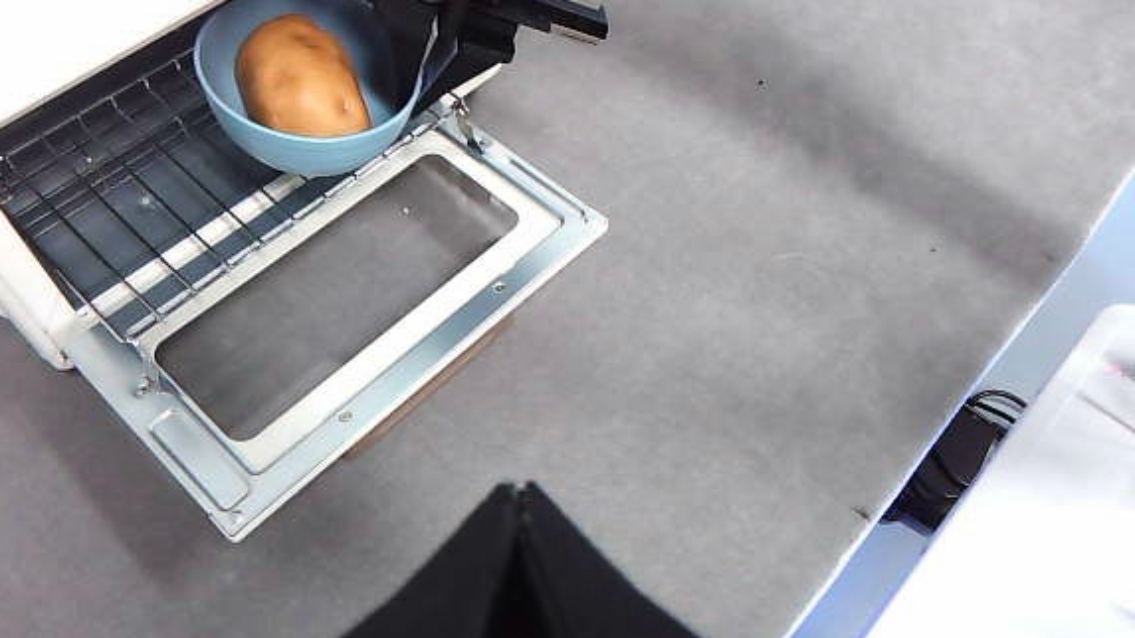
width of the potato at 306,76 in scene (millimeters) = 65
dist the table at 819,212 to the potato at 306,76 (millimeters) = 360
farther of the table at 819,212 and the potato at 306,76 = table
